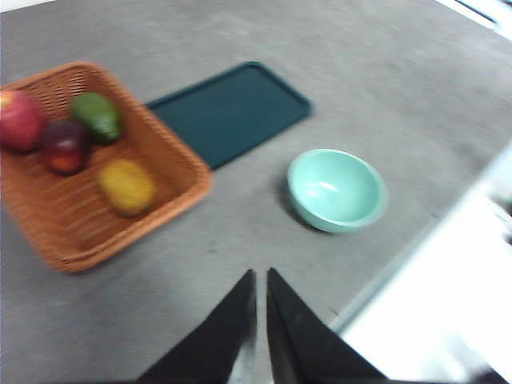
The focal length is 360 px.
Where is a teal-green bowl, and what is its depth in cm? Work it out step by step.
Location: (336, 191)
Edges: (337, 150), (337, 234)
Span in pixels = 234 - 150 = 84 px
Real span ≈ 11.3 cm
Distance = focal length · real span / span in pixels = 360 · 11.3 / 84 = 48.4 cm
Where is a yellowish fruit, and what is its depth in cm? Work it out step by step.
Location: (126, 186)
Edges: (112, 162), (144, 210)
Span in pixels = √((144 - 112)² + (210 - 162)²) = 58 px
Real span ≈ 6.8 cm
Distance = focal length · real span / span in pixels = 360 · 6.8 / 58 = 42.2 cm
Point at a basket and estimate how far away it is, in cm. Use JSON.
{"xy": [186, 191], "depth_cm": 45.1}
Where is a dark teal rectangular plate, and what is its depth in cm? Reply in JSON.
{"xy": [230, 112], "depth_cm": 58.7}
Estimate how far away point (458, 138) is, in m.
0.62
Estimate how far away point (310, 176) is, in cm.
49.9
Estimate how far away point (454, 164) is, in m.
0.58
